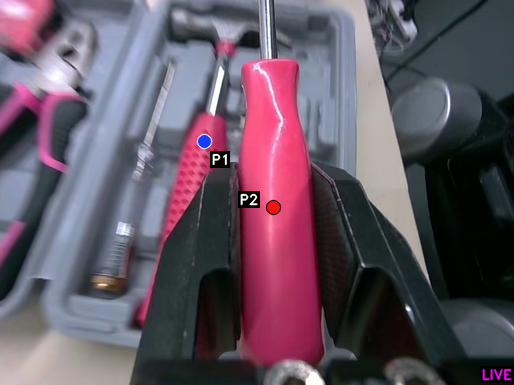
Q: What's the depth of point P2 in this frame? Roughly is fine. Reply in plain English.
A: Relative to the camera, point P2 sits at a depth of 8 cm.
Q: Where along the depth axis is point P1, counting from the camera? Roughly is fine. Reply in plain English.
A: The distance between the camera and point P1 comes out to 15 cm.
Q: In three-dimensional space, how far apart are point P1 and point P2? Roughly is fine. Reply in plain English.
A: In the real scene, point P1 and point P2 are separated by 8 cm, point to point.
